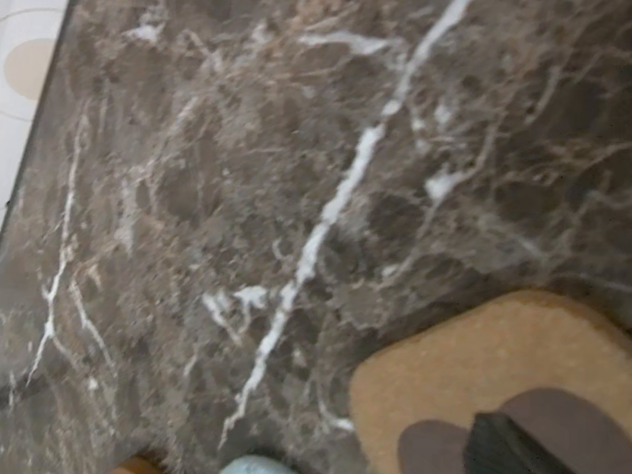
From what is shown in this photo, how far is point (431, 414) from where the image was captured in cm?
16.9

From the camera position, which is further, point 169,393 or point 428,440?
point 169,393

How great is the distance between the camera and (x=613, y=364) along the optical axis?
135 millimetres

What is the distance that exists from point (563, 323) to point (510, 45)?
0.064 metres

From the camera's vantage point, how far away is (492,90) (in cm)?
13.9

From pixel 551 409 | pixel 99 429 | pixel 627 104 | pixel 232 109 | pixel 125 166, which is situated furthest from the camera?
pixel 99 429

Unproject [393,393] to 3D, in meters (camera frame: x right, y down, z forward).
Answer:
(0.022, 0.044, 0.176)

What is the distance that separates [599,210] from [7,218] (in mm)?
433

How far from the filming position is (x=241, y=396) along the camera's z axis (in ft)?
0.786

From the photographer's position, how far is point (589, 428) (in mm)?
142

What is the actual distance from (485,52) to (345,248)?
74 millimetres

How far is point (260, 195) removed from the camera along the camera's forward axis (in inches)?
7.92

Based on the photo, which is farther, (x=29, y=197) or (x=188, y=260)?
(x=29, y=197)

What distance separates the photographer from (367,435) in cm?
18.7

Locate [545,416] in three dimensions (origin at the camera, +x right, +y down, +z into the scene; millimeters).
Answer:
(55, 40, 148)

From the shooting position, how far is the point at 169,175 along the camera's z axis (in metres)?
0.237

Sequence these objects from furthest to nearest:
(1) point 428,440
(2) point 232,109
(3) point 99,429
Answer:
1. (3) point 99,429
2. (2) point 232,109
3. (1) point 428,440

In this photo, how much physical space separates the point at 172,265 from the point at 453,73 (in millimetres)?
163

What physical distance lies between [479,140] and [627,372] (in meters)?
0.058

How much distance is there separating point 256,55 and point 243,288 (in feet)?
0.301

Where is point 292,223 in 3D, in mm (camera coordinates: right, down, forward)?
(-10, -6, 194)

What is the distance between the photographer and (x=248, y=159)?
0.200m

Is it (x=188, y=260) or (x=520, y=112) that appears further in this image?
(x=188, y=260)
